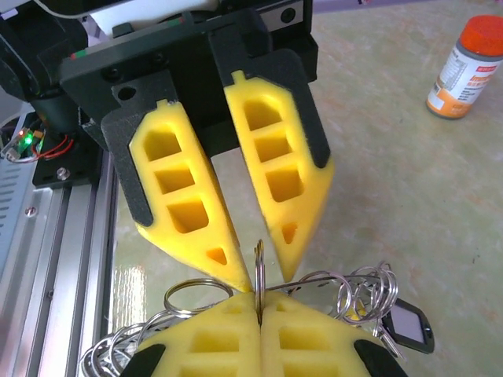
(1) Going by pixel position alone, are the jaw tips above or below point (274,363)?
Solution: above
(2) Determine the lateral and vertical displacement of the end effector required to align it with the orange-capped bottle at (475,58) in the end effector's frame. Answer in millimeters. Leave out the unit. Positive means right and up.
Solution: (240, 63)
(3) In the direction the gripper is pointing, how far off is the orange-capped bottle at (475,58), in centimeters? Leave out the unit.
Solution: 28.9
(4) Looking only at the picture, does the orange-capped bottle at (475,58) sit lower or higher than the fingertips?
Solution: higher
